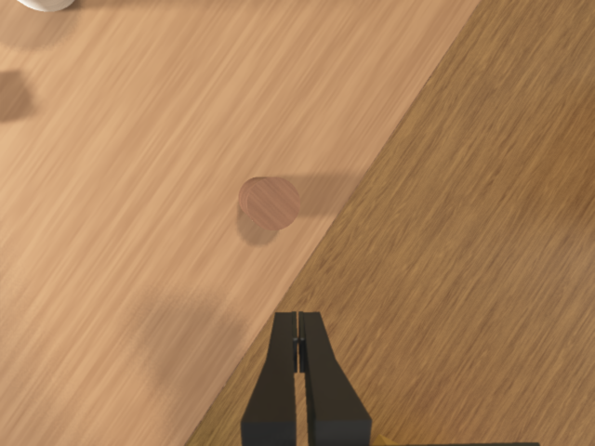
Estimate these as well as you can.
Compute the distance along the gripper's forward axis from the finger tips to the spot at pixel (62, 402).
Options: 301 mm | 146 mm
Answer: 146 mm
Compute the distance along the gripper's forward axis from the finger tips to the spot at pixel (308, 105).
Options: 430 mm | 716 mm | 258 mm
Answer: 258 mm
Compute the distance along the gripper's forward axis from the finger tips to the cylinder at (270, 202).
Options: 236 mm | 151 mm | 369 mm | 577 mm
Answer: 151 mm
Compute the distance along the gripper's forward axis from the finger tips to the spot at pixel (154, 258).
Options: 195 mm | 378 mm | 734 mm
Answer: 195 mm
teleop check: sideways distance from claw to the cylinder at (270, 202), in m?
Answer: Left: 0.015 m
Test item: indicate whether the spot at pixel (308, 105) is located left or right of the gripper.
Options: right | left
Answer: right
